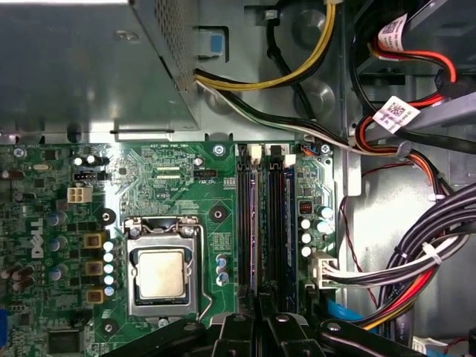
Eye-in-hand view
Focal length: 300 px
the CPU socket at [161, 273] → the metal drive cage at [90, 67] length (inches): 5.5
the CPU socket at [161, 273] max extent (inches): 2.6
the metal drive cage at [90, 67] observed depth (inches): 3.6
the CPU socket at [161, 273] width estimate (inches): 1.8
